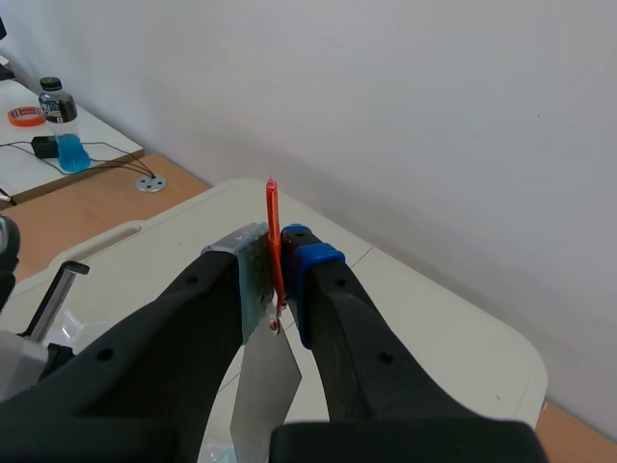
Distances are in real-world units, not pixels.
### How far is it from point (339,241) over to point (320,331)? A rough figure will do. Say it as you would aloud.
forty-eight centimetres

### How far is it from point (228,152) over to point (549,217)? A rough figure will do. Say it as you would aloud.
sixty-seven centimetres

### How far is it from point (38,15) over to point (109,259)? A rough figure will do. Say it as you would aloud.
one hundred eight centimetres

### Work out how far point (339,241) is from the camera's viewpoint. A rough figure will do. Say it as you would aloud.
fifty-seven centimetres

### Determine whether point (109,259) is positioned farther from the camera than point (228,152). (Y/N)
N

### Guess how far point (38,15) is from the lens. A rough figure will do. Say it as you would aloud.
one hundred eleven centimetres

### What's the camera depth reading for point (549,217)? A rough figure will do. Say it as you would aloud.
fifty-four centimetres

